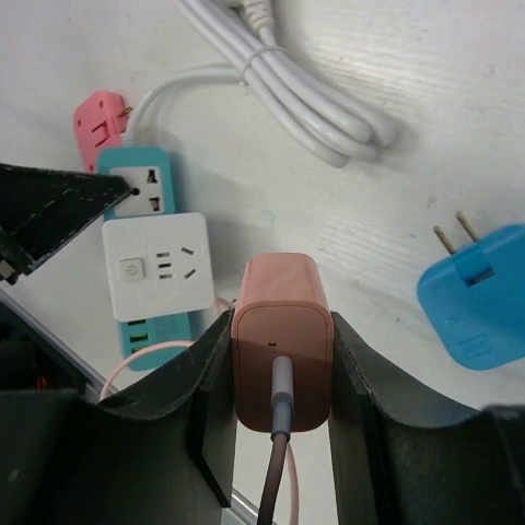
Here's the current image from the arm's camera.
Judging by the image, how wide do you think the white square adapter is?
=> About 6.0 centimeters
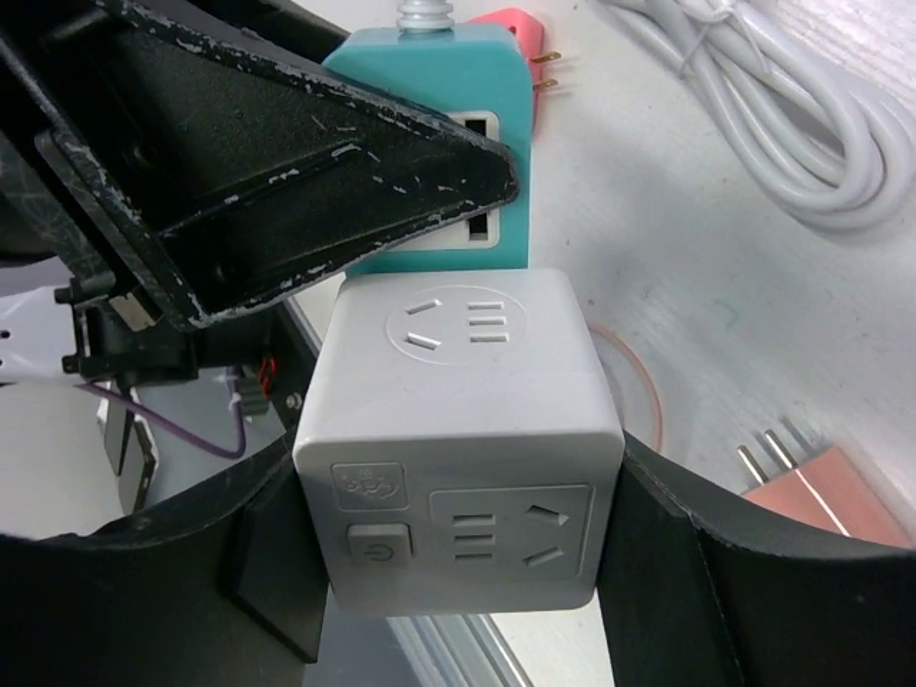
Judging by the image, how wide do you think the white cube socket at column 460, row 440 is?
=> About 5.7 centimeters
